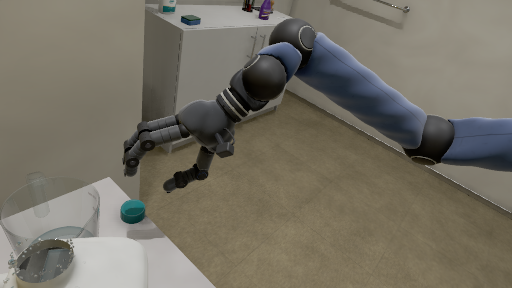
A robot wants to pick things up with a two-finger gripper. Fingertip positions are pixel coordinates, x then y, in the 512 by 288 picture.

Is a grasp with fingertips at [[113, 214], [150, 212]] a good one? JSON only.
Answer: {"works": true}

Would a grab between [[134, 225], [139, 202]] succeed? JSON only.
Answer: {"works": true}

